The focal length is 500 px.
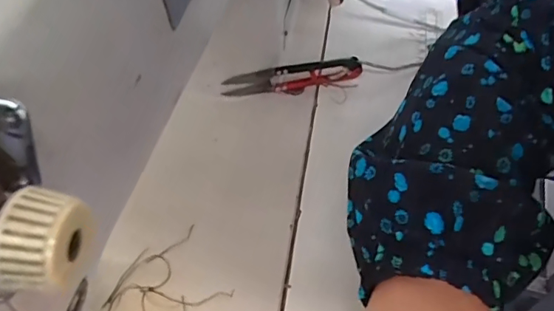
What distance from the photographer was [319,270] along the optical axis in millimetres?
297

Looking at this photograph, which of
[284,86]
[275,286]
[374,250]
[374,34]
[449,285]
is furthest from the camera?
[374,34]

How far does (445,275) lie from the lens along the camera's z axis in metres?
0.226

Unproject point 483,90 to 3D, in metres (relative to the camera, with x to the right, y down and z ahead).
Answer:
(0.116, -0.037, 0.283)

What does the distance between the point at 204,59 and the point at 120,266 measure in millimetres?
150

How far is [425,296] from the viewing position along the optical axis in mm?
224

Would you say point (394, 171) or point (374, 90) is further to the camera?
point (374, 90)

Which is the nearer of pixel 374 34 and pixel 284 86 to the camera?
pixel 284 86

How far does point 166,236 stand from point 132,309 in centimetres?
4.8

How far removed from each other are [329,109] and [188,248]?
147 millimetres

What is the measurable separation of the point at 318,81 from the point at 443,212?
17.4 centimetres

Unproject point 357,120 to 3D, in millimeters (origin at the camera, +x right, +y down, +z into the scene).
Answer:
(60, -27, 376)

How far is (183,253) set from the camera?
30.3cm

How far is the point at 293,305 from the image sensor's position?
28.5 cm

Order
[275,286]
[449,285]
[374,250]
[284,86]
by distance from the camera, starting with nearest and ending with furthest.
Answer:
[449,285] → [374,250] → [275,286] → [284,86]

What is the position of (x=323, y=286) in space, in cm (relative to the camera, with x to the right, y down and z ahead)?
(2.7, 7.6, 29.1)

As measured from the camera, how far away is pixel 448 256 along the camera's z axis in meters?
0.233

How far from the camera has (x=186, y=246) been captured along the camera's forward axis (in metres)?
0.307

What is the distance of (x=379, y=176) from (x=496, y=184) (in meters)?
0.055

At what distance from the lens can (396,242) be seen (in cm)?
24.7

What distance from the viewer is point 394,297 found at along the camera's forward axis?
228 millimetres

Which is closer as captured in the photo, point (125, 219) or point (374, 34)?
point (125, 219)

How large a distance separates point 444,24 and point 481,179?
0.291 meters
